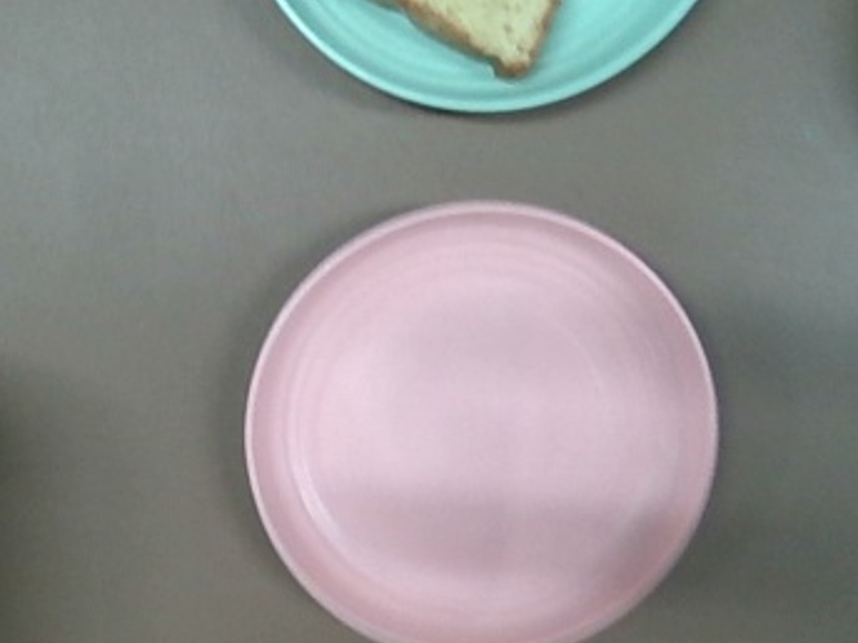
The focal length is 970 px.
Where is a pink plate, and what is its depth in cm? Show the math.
Pixel: (480, 419)
Endpoints: (248, 432), (714, 432)
Size in the image = 714 - 248 = 466 px
Physical size ≈ 20.1 cm
Distance = focal length * physical size / size in the image = 970 * 20.1 / 466 = 41.8 cm
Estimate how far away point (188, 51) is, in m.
0.400
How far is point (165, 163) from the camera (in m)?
0.411
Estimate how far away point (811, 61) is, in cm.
39.1
